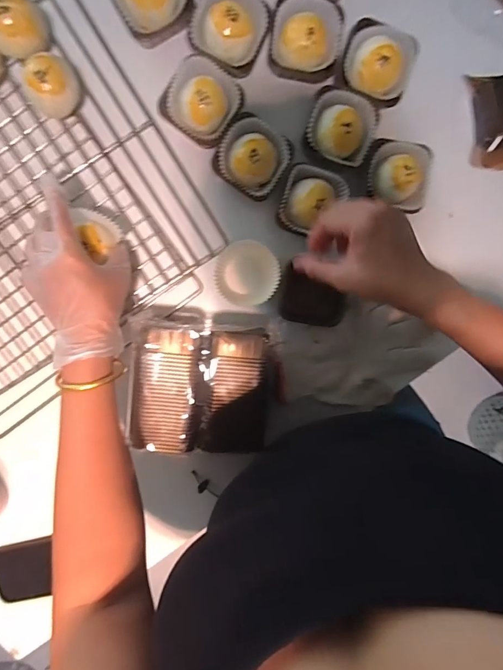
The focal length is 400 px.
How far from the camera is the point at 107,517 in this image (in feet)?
1.104

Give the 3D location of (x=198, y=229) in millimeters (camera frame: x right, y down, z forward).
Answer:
(-64, -124, 477)

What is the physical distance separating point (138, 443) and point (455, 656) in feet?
1.102

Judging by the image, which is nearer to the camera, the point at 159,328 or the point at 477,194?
the point at 159,328

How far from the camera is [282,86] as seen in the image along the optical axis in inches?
18.62

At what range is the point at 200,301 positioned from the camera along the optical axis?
48.8 cm

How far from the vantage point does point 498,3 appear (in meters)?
0.465

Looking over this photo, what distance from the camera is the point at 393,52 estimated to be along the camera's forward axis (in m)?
0.421

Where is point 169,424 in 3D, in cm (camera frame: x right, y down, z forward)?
(-8.8, 9.6, 42.7)

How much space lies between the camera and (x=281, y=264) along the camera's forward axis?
45.5 centimetres

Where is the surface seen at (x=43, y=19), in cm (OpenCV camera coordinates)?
(-20.9, -31.6, 40.5)

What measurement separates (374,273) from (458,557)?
0.303 meters

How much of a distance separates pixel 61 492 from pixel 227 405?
0.180m

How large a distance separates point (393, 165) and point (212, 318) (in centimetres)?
26.3

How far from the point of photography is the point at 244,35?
16.62 inches

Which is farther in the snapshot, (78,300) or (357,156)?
(357,156)

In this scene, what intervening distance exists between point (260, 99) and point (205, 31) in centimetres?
9.5

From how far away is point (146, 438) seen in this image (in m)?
0.422

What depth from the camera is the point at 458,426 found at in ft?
4.667

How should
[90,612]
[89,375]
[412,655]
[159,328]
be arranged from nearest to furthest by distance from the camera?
1. [412,655]
2. [90,612]
3. [89,375]
4. [159,328]

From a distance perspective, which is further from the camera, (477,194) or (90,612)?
(477,194)

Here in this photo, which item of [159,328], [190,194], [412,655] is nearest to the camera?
[412,655]

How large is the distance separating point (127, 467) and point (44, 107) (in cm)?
35.5
